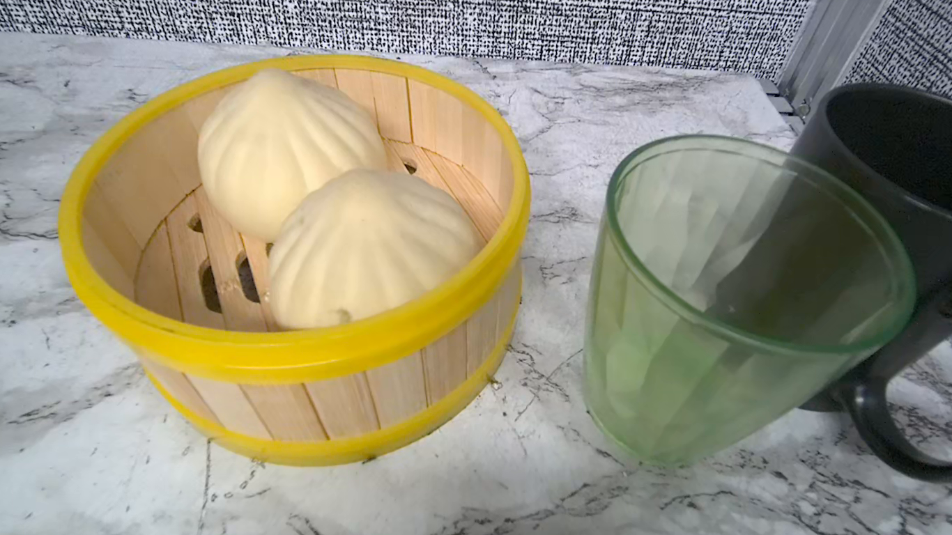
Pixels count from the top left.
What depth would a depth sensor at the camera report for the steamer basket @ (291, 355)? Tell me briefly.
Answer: 13.3cm from the camera.
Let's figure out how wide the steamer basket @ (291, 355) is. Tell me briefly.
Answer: Close to 14.3cm.
